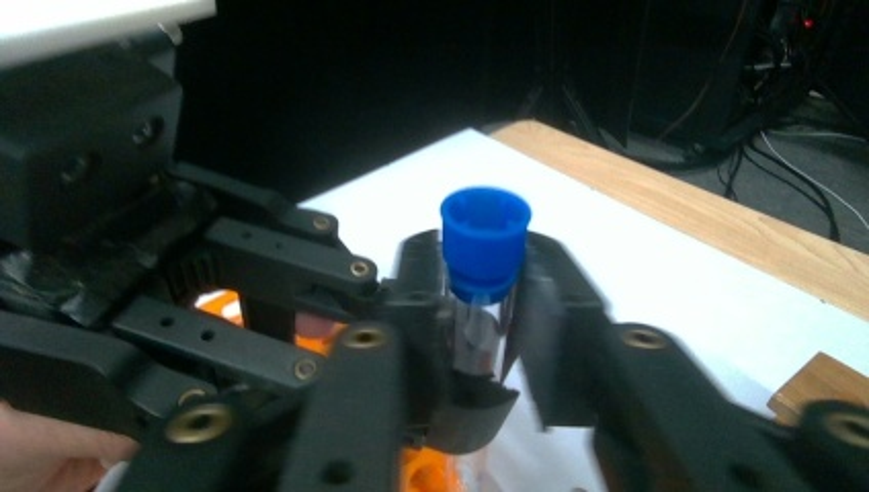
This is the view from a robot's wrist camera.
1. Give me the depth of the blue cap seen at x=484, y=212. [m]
0.071 metres
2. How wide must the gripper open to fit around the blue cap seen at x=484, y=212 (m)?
0.012 metres
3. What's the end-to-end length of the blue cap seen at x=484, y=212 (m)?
0.019 metres
